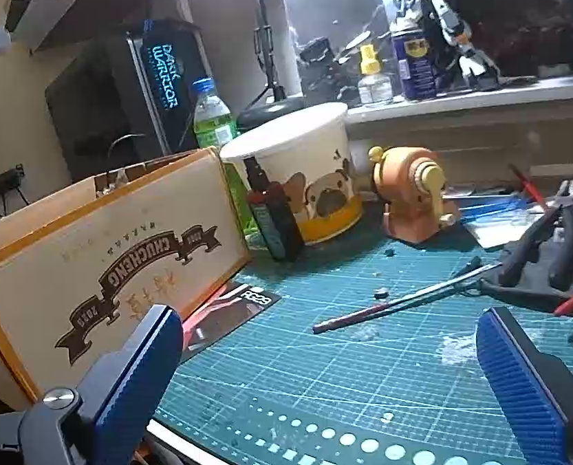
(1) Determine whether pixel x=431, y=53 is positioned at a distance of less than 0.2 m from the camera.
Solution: no
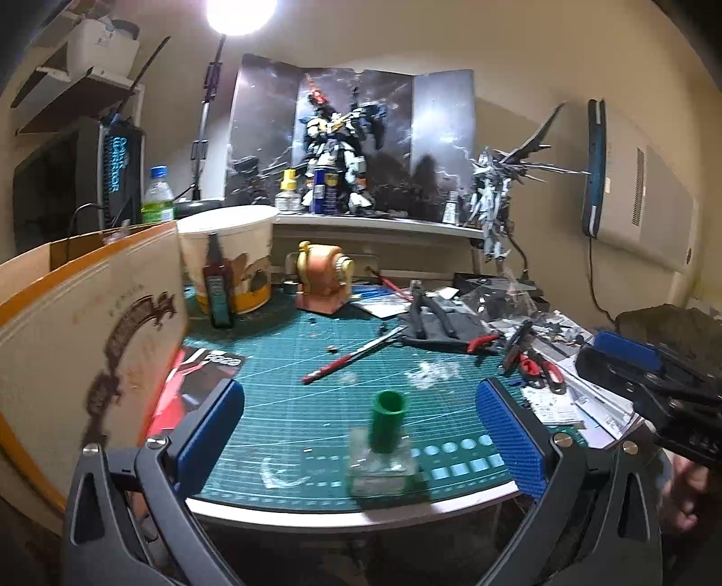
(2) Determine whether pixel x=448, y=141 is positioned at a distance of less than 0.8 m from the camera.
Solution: yes
